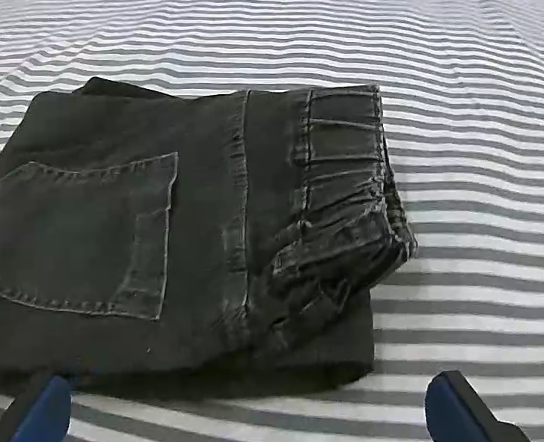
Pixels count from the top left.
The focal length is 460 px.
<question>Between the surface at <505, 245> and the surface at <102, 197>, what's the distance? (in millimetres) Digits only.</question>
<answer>252</answer>
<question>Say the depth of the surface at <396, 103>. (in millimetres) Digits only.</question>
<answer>355</answer>
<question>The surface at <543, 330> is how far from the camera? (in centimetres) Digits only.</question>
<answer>22.2</answer>
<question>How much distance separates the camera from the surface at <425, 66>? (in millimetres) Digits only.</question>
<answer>399</answer>
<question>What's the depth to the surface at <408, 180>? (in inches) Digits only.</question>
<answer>11.6</answer>
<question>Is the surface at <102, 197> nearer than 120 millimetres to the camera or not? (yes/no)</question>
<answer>No.</answer>
